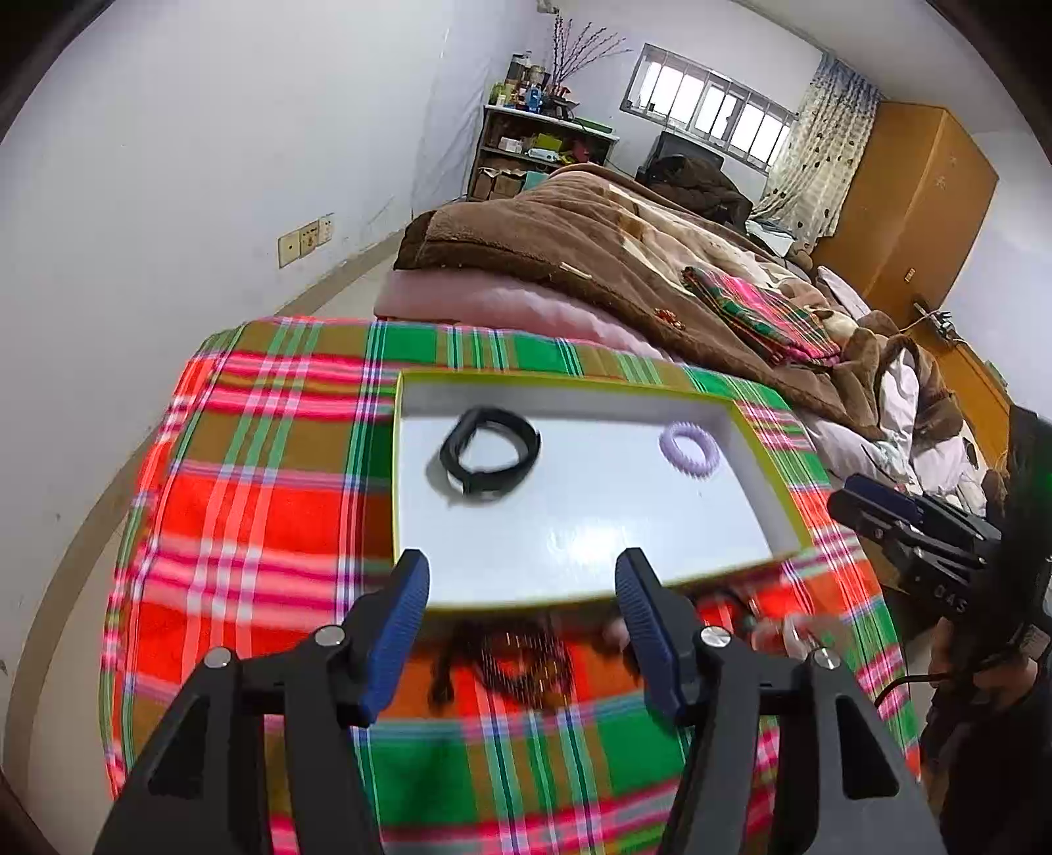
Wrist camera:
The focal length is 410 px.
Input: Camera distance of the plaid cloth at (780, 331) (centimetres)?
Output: It's 59.4 centimetres away.
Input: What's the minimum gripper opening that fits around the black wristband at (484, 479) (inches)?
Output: Probably around 2.0 inches.
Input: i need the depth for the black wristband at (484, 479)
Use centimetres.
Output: Its depth is about 22.6 centimetres.
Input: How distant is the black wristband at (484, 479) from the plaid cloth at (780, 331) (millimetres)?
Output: I get 654 millimetres.
